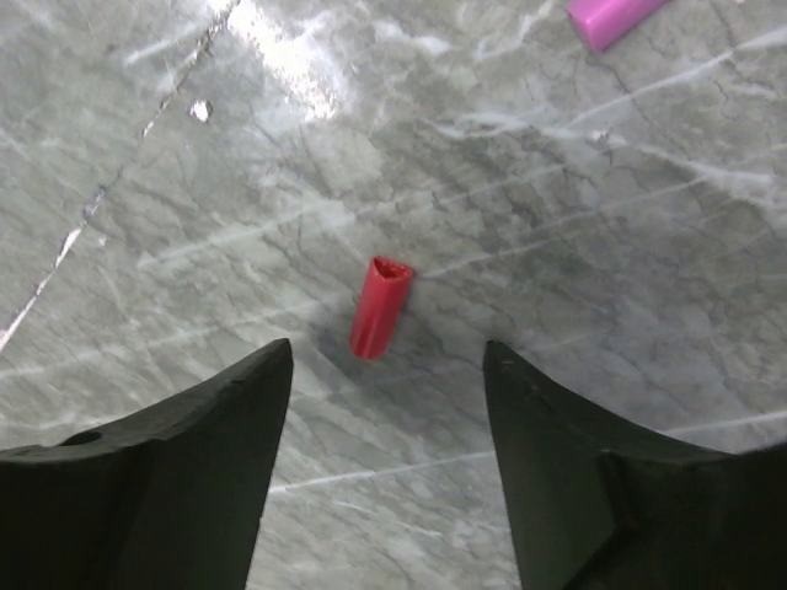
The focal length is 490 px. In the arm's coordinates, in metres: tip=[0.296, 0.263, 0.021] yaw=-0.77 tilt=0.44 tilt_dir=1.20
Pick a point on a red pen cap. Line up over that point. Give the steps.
Red pen cap: at (389, 277)
Spot straight below the gripper: (385, 352)
Error right in the picture ~ 0.000 m
Error up in the picture ~ 0.024 m
Picture right, in the arm's axes = (cos(yaw), sin(yaw)) = (cos(-0.77), sin(-0.77)) = (0.718, -0.696)
Picture up, in the arm's axes = (-sin(yaw), cos(yaw)) = (0.696, 0.718)
Move = error right * picture right + error up * picture up = 0.000 * (0.718, -0.696) + 0.024 * (0.696, 0.718) = (0.017, 0.017) m
Goal = tip + move = (0.296, 0.263) + (0.017, 0.017) = (0.313, 0.280) m
Distance to move = sqrt(0.017**2 + 0.017**2) = 0.024 m
Lined up to begin with (within 0.02 m)? 0.024 >= 0.02, so no
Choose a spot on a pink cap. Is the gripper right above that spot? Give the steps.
Pink cap: at (603, 21)
Spot straight below the gripper: (385, 352)
Error right in the picture ~ 0.048 m
Error up in the picture ~ 0.090 m
Picture right, in the arm's axes = (cos(yaw), sin(yaw)) = (cos(-0.77), sin(-0.77)) = (0.718, -0.696)
Picture up, in the arm's axes = (-sin(yaw), cos(yaw)) = (0.696, 0.718)
Move = error right * picture right + error up * picture up = 0.048 * (0.718, -0.696) + 0.090 * (0.696, 0.718) = (0.097, 0.031) m
Goal = tip + move = (0.296, 0.263) + (0.097, 0.031) = (0.393, 0.294) m
Distance to move = sqrt(0.097**2 + 0.031**2) = 0.102 m
Lined up (within 0.02 m)? 0.102 >= 0.02, so no
